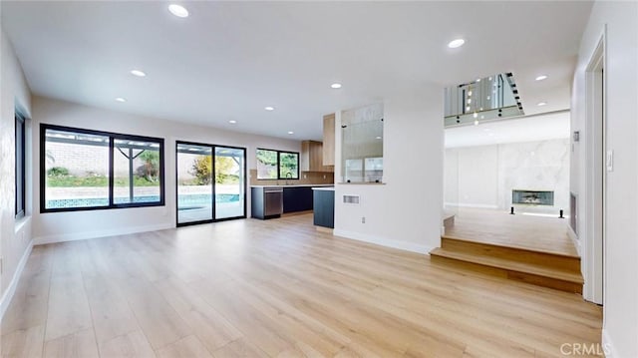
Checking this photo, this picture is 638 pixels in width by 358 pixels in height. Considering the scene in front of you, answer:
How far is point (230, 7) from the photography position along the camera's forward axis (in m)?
2.09

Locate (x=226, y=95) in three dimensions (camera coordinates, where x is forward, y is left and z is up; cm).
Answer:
(419, 148, 134)

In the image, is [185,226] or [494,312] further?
[185,226]

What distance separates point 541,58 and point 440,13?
1714mm

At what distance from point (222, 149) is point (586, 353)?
7135 millimetres

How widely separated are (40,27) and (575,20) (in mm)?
4720

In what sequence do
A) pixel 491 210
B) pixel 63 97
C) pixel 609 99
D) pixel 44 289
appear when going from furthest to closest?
pixel 491 210, pixel 63 97, pixel 44 289, pixel 609 99

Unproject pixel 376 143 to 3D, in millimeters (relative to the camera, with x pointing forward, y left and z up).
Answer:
(4734, -1038, 650)

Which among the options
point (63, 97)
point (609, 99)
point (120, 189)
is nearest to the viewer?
point (609, 99)

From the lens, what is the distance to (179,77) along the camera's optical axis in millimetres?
3473

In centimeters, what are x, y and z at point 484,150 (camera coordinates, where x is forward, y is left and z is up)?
(895, -568, 99)

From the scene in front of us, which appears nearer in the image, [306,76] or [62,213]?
[306,76]

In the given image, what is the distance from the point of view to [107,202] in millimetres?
5145

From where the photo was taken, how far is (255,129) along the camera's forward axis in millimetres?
6988

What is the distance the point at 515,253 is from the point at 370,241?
80.5 inches

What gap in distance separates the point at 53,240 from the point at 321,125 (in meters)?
5.64

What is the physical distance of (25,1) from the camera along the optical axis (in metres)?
2.04

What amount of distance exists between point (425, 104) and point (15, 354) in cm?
478

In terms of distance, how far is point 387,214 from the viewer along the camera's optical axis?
4.37m

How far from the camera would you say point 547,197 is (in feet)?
26.0

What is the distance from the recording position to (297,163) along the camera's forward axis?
906cm

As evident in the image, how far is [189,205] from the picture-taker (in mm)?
6441

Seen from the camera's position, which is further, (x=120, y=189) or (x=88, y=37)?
(x=120, y=189)
